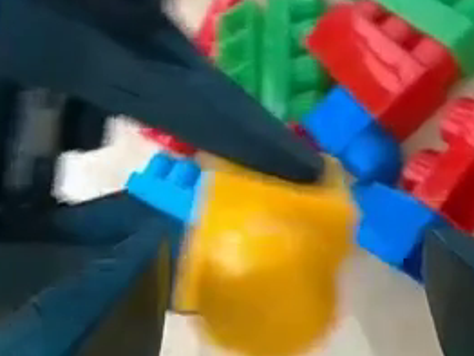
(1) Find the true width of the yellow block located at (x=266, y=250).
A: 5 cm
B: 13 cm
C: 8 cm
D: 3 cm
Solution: D: 3 cm
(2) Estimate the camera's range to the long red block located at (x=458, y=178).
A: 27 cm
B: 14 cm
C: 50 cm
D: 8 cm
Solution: A: 27 cm
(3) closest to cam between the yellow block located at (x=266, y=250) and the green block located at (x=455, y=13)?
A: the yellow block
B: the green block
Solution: A: the yellow block
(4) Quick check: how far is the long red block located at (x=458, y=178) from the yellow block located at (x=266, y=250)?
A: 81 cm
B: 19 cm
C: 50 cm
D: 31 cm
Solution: B: 19 cm
